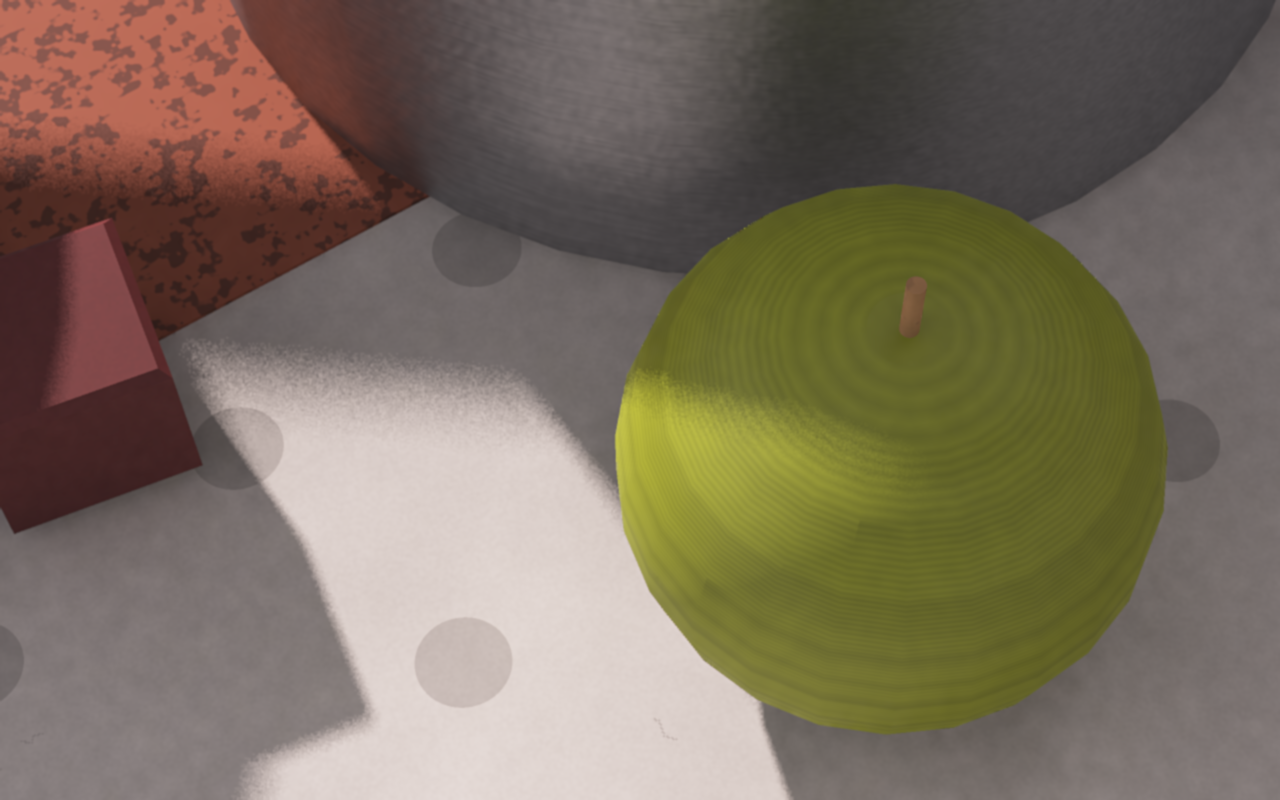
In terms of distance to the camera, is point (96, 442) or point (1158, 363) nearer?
point (96, 442)

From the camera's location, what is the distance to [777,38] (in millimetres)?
337

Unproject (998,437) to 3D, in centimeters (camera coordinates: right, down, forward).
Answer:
(4.3, 0.5, 30.6)

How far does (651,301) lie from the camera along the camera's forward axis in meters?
0.391

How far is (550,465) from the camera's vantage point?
1.238 ft

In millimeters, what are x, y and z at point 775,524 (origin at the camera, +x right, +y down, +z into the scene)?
(17, 15, 308)

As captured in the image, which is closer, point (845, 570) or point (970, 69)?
point (845, 570)

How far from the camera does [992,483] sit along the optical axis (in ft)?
1.000

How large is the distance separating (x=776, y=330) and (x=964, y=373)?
0.024 meters

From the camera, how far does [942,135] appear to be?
1.192 ft

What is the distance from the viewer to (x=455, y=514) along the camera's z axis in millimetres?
373

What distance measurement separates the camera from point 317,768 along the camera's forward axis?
35.4 cm

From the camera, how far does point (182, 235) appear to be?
0.397 meters

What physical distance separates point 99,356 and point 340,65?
0.062m

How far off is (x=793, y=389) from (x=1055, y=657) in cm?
5.0

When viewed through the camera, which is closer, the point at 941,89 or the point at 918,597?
the point at 918,597

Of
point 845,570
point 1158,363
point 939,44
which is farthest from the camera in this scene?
point 1158,363

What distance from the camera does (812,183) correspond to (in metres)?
0.369

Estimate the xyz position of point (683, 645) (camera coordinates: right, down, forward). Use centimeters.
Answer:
(0.6, 3.5, 36.3)

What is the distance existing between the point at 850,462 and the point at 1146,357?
50 mm

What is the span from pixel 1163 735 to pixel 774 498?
3.25 inches

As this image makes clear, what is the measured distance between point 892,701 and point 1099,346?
0.170 feet

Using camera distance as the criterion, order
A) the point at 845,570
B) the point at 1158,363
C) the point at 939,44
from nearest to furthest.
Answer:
1. the point at 845,570
2. the point at 939,44
3. the point at 1158,363
